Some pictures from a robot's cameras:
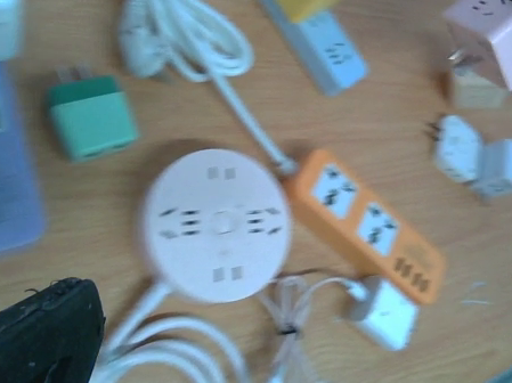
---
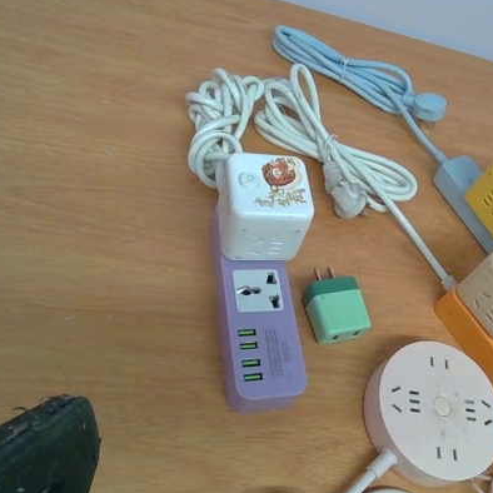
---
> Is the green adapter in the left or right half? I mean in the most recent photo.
Right
